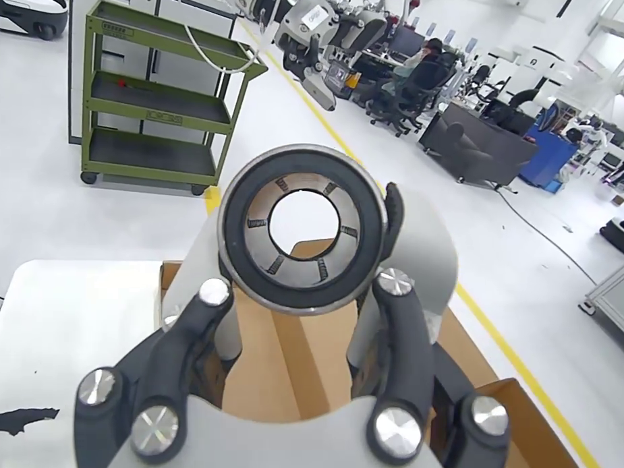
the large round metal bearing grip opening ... 5.1 cm
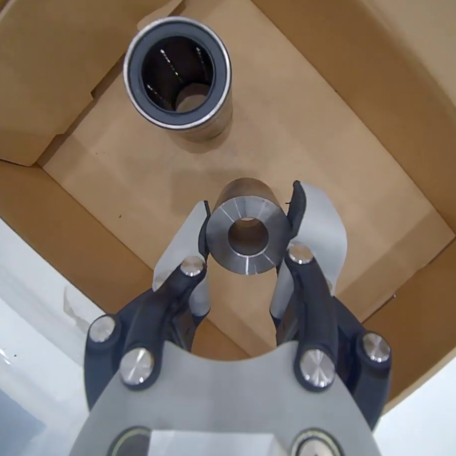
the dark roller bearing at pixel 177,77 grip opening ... 5.0 cm
